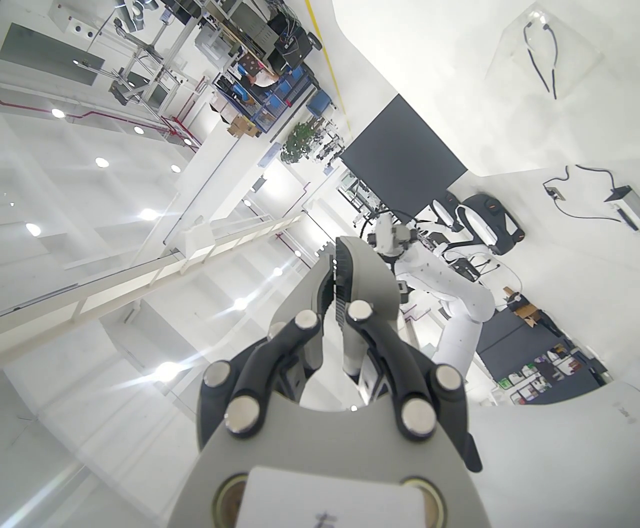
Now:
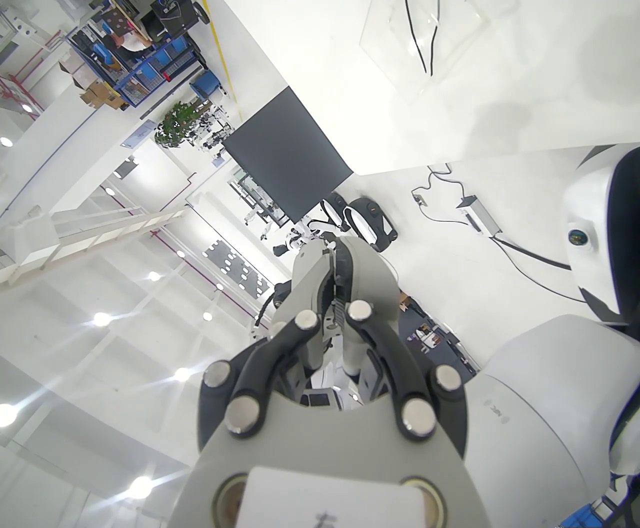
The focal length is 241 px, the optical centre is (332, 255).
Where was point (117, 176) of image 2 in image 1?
[253, 190]
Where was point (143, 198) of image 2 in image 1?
[270, 207]
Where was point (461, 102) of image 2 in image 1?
[587, 115]
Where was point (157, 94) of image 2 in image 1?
[281, 120]
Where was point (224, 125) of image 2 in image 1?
[333, 136]
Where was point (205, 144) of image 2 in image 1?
[317, 156]
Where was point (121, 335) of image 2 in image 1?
[253, 317]
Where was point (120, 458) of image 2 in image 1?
hidden
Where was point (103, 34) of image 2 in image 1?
[239, 76]
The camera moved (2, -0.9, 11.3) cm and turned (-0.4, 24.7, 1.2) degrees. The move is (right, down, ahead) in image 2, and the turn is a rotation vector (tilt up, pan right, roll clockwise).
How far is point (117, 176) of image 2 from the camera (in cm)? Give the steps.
In image 1: (253, 190)
Lens distortion: too large to triangulate
Estimated depth ≈ 517.1 cm
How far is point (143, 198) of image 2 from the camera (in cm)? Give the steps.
In image 1: (270, 207)
Lens distortion: too large to triangulate
Estimated depth ≈ 554.8 cm
